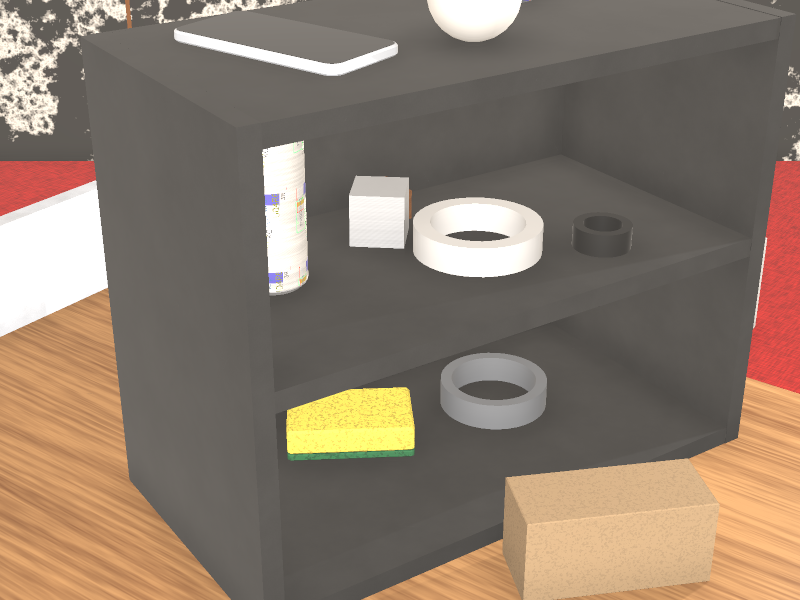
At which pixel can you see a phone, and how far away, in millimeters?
(287, 42), 876 millimeters

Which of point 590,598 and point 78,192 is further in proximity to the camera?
point 78,192

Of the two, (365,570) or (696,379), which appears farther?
(696,379)

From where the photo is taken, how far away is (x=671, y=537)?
94.2 cm

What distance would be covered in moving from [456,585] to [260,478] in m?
0.200

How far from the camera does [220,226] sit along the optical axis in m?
0.795

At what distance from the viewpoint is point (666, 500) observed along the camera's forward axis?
940mm

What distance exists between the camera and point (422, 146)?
1.130 metres

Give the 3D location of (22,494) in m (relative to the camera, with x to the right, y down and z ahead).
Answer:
(-0.313, 0.161, 1.069)

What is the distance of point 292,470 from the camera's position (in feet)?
3.516

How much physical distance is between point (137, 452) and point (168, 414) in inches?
4.08

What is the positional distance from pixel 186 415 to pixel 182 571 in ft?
0.433

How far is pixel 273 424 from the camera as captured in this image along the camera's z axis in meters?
0.839

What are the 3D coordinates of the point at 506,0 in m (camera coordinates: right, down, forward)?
(0.072, -0.203, 0.873)

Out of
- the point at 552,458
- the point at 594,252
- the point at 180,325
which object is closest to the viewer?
the point at 180,325

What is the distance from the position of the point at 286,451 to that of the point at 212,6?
253.4 cm

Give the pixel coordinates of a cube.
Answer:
(379,212)

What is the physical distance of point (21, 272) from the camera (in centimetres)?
131.6

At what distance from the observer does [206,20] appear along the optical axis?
3.046 ft
